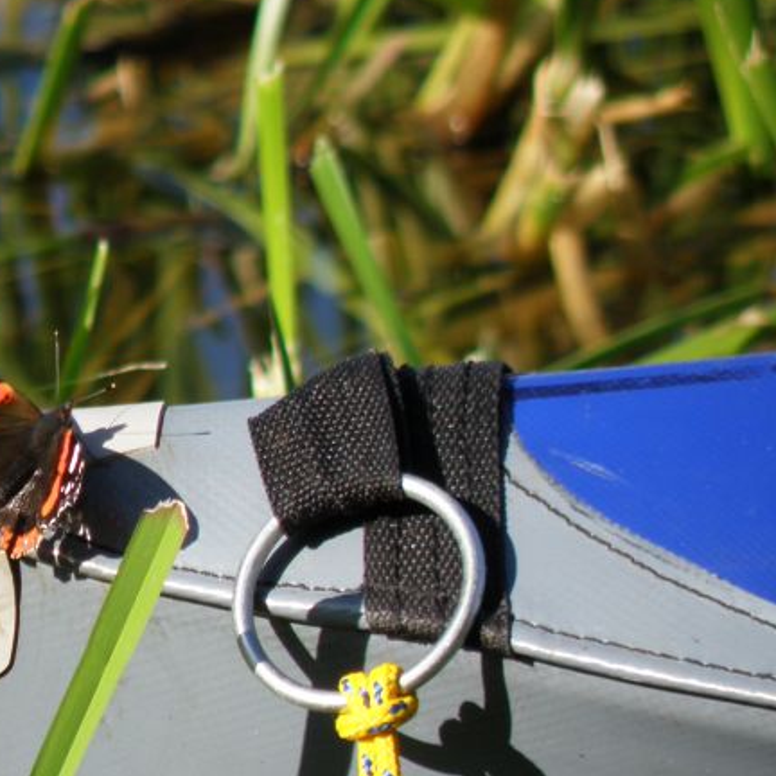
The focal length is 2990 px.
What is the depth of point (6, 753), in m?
0.71
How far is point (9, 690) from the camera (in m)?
0.71
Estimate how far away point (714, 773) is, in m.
0.66
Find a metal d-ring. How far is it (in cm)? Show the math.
Pixel: (433, 651)
Edges: (241, 649), (482, 555)
Size in the image = sqrt((482 - 241)**2 + (649 - 555)**2) = 259 px
Real size ~ 5.6 cm
Distance from the camera = focal length * real size / size in the image = 2990 * 5.6 / 259 = 64.6 cm
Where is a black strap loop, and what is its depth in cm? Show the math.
Pixel: (367, 464)
Edges: (327, 370), (500, 647)
Size in the image = sqrt((500 - 327)**2 + (647 - 370)**2) = 327 px
Real size ~ 7.3 cm
Distance from the camera = focal length * real size / size in the image = 2990 * 7.3 / 327 = 66.7 cm
